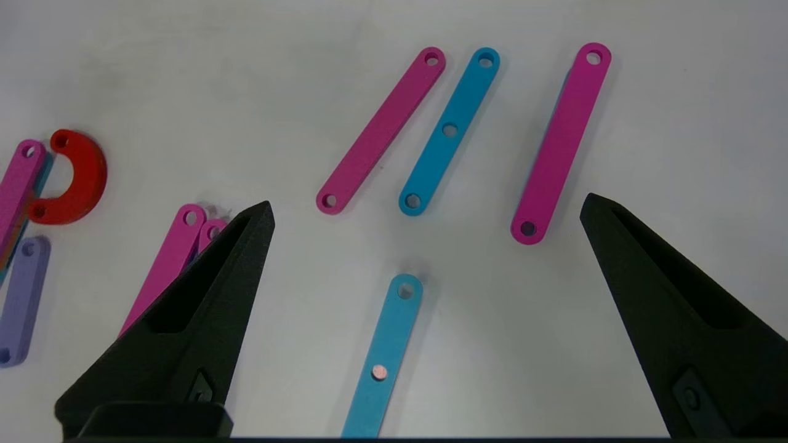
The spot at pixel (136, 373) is 0.182 metres above the work surface.
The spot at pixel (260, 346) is 0.000 metres above the work surface.
